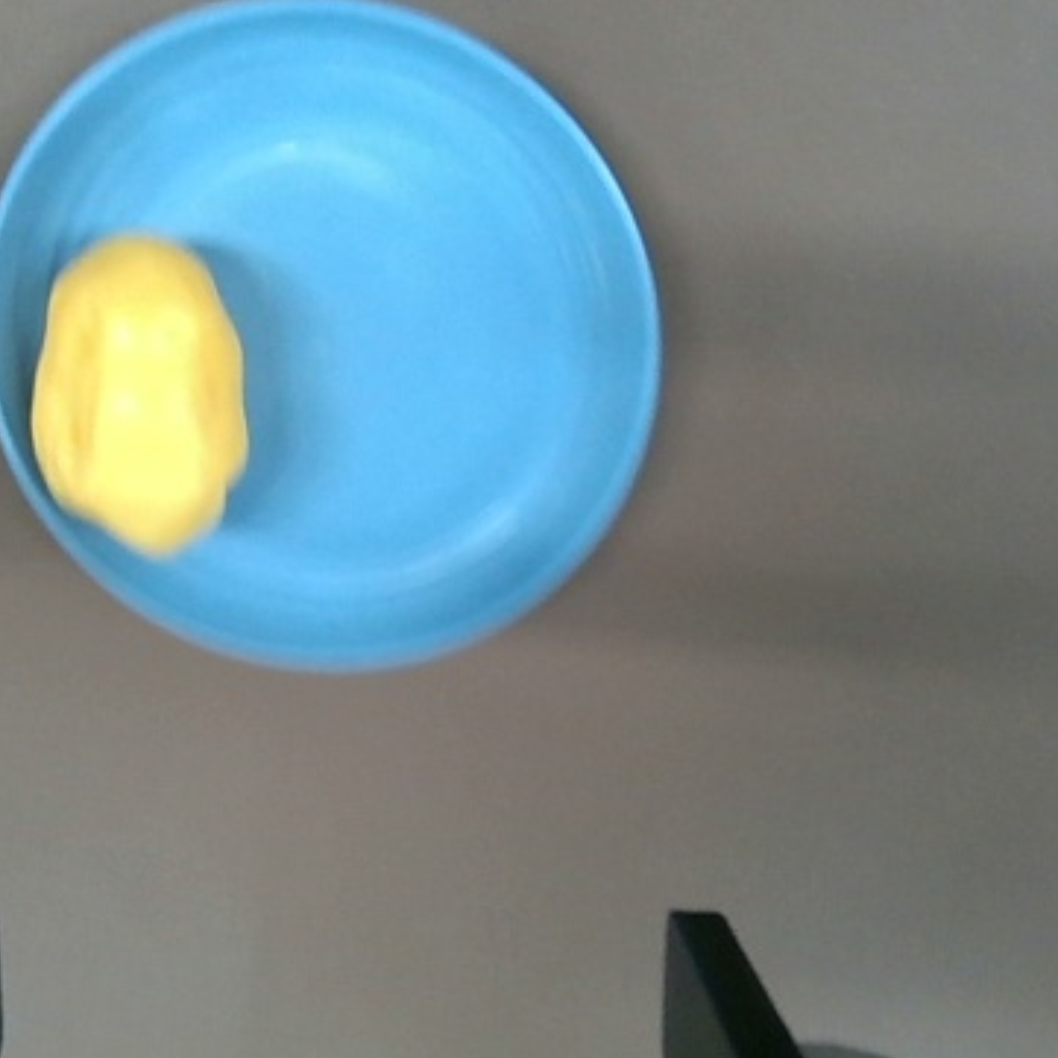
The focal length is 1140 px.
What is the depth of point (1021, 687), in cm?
38.6
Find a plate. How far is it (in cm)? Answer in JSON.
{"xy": [467, 288], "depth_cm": 33.5}
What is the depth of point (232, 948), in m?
0.442
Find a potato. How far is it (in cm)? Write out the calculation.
Position in the image: (142, 388)
Endpoints: (139, 235), (139, 552)
Apparent size = 552 − 235 = 317 px
True size ≈ 8.8 cm
Depth = focal length × true size ÷ apparent size = 1140 × 8.8 ÷ 317 = 31.6 cm
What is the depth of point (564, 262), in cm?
32.8
